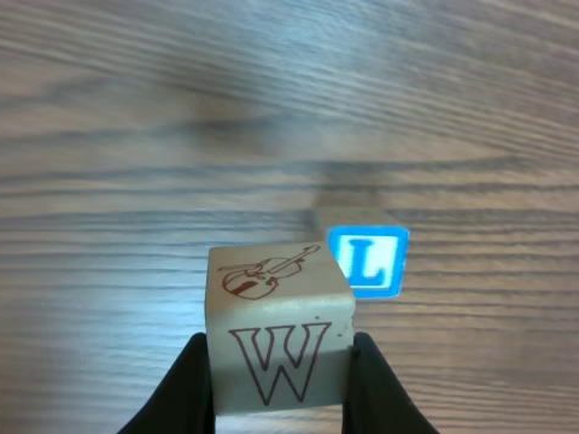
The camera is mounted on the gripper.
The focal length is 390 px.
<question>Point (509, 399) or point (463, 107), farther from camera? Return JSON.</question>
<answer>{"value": "point (509, 399)"}</answer>
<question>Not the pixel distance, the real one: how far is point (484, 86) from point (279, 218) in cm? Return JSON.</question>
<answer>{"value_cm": 10.1}</answer>
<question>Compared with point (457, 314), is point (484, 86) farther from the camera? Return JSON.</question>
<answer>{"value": false}</answer>
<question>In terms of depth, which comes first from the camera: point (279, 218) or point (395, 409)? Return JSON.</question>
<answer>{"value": "point (395, 409)"}</answer>
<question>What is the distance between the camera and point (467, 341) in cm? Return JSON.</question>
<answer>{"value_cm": 20.3}</answer>
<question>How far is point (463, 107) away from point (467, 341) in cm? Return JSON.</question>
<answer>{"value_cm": 11.7}</answer>
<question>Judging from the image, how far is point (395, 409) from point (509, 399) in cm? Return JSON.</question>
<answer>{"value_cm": 20.1}</answer>
